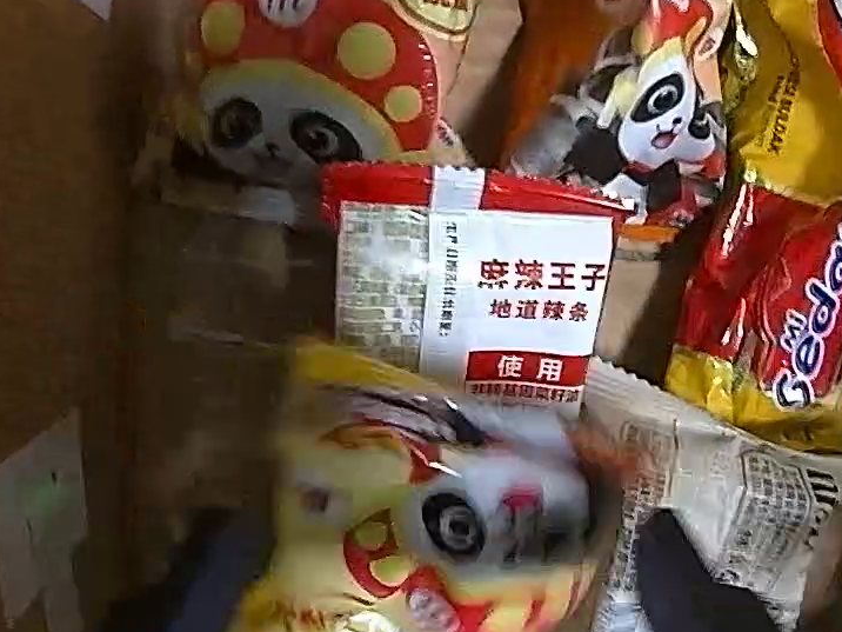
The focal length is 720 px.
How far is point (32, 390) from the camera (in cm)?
11.3
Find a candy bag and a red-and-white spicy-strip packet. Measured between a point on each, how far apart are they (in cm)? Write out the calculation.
Candy bag: at (627, 18), depth ≈ 13.3 cm
Red-and-white spicy-strip packet: at (470, 278), depth ≈ 14.4 cm
Difference in the image plane ≈ 6.2 cm
Depth difference = 14.4 − 13.3 = 1.1 cm
Total distance = √(difference in the image plane² + depth difference²) = √(6.2² + 1.1²) = 6.3 cm
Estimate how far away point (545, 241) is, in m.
0.14
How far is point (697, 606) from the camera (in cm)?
8.6
